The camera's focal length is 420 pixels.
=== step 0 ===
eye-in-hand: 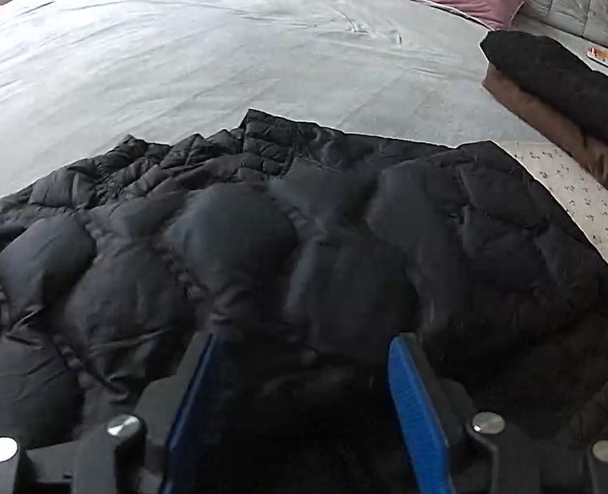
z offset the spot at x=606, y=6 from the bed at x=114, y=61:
46.6 centimetres.
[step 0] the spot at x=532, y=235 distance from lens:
28.6 centimetres.
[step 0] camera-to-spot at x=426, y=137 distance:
47.7 centimetres.
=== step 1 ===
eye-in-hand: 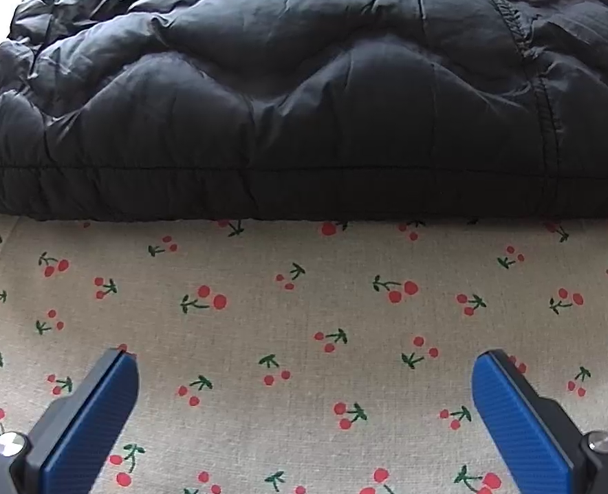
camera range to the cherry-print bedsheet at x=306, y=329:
16.0 centimetres.
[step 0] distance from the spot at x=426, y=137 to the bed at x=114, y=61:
43.5 centimetres.
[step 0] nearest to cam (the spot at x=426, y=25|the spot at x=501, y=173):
The spot at x=501, y=173.
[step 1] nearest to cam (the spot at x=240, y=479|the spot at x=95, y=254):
The spot at x=240, y=479.
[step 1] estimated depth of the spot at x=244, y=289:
16.9 centimetres.
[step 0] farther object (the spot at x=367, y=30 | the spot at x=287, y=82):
The spot at x=367, y=30.
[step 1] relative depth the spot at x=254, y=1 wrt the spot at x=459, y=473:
3.2 centimetres.
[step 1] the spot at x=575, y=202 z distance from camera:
16.0 centimetres.
